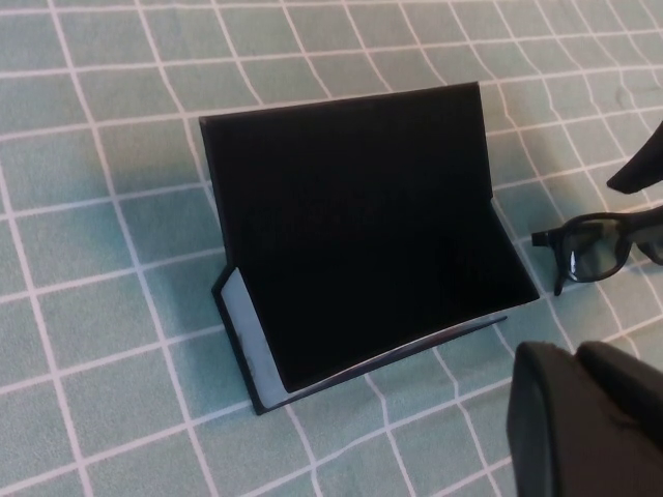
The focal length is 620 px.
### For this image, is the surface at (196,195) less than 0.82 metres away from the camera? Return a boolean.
true

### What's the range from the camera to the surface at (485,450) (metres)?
0.339 metres from the camera.

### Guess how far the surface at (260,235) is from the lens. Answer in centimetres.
That's 28.8 centimetres.

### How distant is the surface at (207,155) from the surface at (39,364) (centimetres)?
About 11.8 centimetres.

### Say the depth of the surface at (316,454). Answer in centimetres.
30.6 centimetres, roughly.

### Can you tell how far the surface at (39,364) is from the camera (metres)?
Approximately 0.278 metres.

